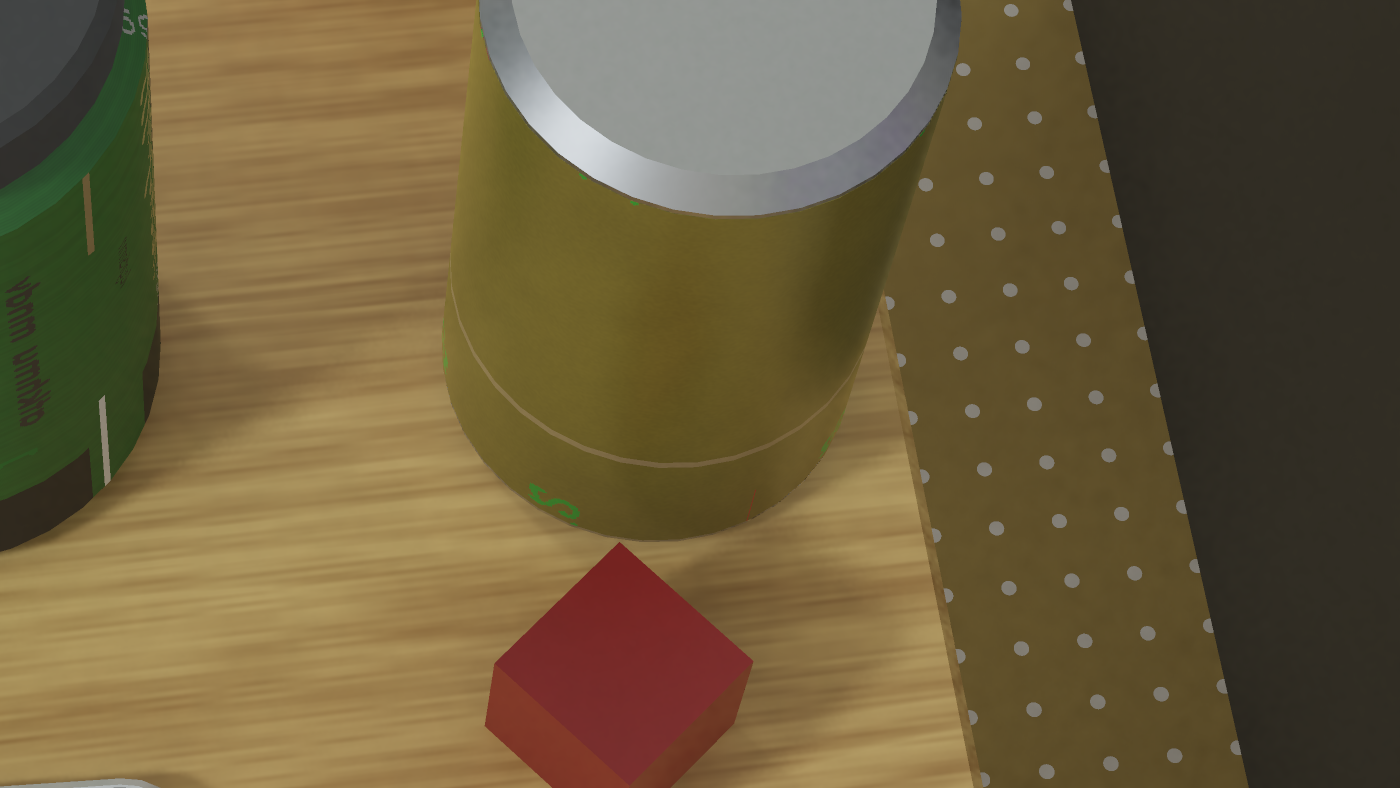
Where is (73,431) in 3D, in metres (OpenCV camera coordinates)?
(-0.093, 0.006, 0.625)

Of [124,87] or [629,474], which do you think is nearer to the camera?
[124,87]

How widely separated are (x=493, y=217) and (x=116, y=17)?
0.068 meters

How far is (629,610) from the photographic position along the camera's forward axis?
2.070ft

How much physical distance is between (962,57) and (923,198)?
68 mm

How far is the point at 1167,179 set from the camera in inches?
64.06

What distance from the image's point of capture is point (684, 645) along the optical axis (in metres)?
0.630

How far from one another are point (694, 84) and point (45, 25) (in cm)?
8.6

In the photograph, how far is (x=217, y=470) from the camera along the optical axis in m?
0.663

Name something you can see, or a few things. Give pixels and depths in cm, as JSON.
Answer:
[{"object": "can", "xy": [678, 243], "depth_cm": 56.6}]

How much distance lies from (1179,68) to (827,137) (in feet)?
3.448

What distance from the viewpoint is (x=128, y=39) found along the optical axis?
0.566 meters

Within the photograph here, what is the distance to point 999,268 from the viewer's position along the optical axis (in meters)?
1.688

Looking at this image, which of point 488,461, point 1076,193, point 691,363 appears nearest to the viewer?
point 691,363

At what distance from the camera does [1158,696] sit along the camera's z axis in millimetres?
1618

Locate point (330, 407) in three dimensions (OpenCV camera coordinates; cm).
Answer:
(-5.9, 0.2, 67.0)

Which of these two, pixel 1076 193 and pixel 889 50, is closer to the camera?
pixel 889 50

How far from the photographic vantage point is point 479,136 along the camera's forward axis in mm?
586
